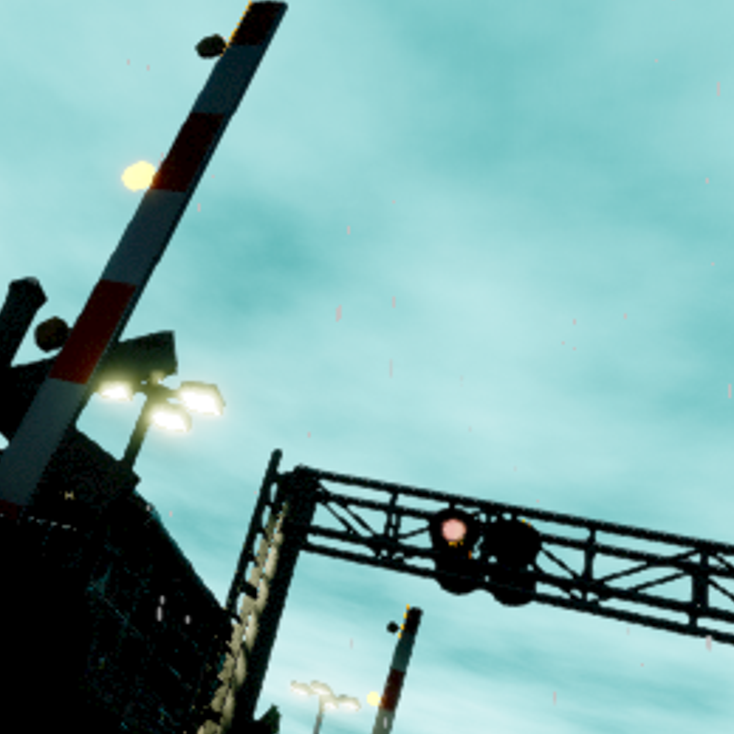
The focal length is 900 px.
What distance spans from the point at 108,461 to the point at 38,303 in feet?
3.36

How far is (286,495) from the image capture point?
14659 mm

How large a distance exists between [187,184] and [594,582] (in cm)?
1000

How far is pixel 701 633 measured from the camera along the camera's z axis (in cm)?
1351

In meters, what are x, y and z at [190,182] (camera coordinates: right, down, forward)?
(-0.99, -1.02, 4.84)

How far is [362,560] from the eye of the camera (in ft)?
47.3

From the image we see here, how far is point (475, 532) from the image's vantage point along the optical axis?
1332 centimetres

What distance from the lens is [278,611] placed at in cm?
1361

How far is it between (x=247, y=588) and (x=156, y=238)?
980 cm

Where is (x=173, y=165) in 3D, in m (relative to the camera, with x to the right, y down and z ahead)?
(-1.11, -1.14, 4.93)

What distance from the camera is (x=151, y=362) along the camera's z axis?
4.35 meters

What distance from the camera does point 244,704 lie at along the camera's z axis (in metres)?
12.8

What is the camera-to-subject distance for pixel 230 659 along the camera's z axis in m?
13.8

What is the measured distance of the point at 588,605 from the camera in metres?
13.8

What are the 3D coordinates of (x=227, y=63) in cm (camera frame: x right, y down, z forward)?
(-88, -185, 537)
